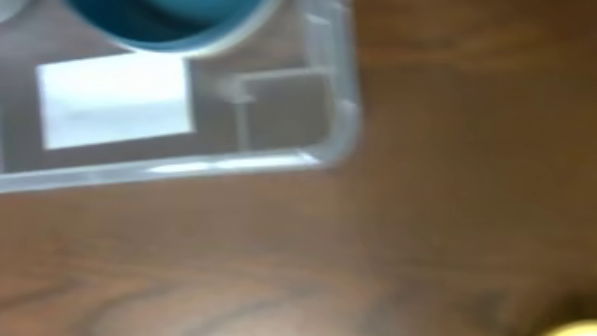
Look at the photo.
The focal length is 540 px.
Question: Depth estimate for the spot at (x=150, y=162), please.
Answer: about 455 millimetres

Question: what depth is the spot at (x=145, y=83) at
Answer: about 462 millimetres

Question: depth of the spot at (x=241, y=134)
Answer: about 449 millimetres

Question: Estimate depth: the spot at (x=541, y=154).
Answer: about 419 millimetres

